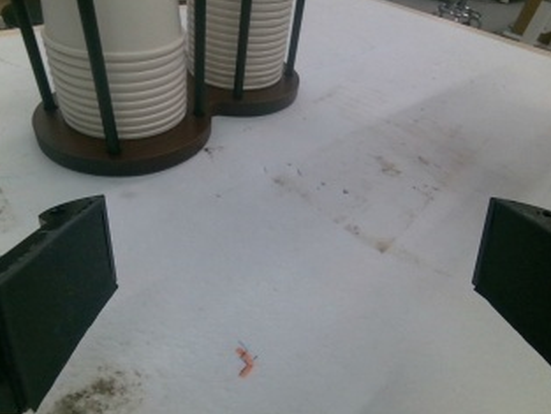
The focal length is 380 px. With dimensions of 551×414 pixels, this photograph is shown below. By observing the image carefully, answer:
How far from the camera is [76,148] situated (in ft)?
0.667

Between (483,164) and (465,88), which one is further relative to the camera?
(465,88)

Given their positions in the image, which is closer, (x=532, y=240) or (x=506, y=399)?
(x=532, y=240)

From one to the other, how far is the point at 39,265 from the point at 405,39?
1.662ft

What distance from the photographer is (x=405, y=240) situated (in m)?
0.204

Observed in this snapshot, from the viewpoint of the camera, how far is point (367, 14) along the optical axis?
541 mm

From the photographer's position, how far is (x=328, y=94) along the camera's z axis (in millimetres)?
326

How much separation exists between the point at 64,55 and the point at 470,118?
1.012 feet

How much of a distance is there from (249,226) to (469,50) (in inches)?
17.14

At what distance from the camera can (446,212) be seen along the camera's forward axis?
22.8 centimetres

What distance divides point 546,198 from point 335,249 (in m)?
0.162

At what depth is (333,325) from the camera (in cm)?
15.9

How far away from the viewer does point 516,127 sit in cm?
33.0

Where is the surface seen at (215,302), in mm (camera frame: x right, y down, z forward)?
(-25, 40, 158)

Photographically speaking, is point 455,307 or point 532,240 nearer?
point 532,240

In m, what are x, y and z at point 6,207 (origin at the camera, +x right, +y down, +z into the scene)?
(-0.131, 0.000, 0.179)

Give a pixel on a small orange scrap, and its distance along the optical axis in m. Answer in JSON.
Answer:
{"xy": [245, 362], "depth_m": 0.141}

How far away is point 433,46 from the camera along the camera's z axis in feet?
1.545
